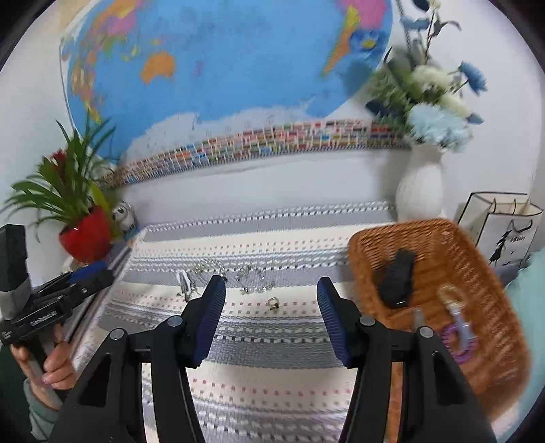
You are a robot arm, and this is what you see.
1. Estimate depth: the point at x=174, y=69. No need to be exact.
Approximately 29 centimeters.
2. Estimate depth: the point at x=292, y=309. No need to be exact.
Approximately 26 centimeters.
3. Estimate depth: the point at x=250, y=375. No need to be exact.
Approximately 20 centimeters.
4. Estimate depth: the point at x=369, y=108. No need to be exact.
Approximately 27 centimeters.
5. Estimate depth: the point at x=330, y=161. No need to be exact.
Approximately 38 centimeters.
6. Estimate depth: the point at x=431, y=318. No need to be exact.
Approximately 18 centimeters.
